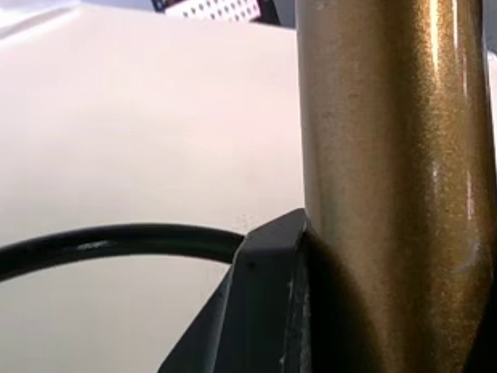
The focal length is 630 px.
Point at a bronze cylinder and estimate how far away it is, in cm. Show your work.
Position in the image: (393, 68)
Edge pixels: (306, 190), (495, 181)
Size in pixels = sqrt((495 - 306)^2 + (190 - 181)^2) = 189 px
True size ≈ 2.4 cm
Depth = focal length * true size / size in pixels = 630 * 2.4 / 189 = 8.0 cm
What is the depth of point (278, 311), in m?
0.064
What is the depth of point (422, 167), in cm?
7.5
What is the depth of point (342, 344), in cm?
7.3
